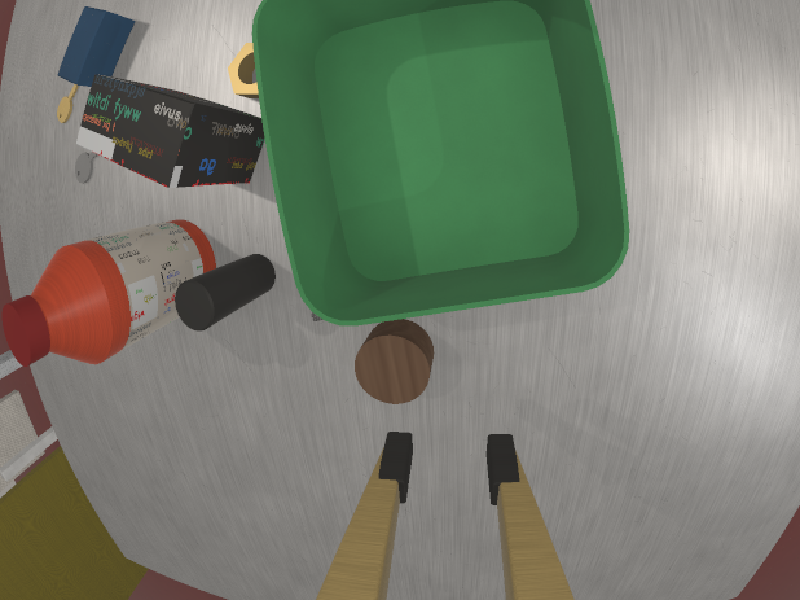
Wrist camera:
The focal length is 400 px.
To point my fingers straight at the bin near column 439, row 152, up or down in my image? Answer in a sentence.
Go up.
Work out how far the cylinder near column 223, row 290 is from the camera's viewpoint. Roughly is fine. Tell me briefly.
Somewhere near 173 mm.
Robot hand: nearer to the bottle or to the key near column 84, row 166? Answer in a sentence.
The closer one is the bottle.
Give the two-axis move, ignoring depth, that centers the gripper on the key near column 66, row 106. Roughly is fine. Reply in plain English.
Needs 327 mm to the left and 200 mm up to point at the key near column 66, row 106.
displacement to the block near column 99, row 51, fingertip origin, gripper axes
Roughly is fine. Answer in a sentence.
I'd say 254 mm to the left, 223 mm up and 86 mm forward.
